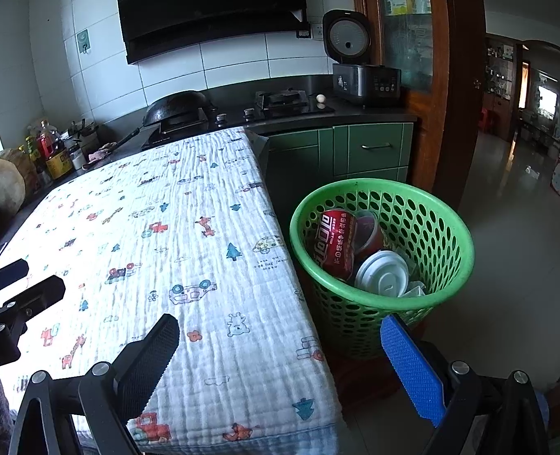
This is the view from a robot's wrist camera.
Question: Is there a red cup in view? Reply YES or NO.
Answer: YES

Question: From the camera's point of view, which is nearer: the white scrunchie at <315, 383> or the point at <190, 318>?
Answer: I can't find the white scrunchie in this picture.

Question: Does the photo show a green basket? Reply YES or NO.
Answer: YES

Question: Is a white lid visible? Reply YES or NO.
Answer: YES

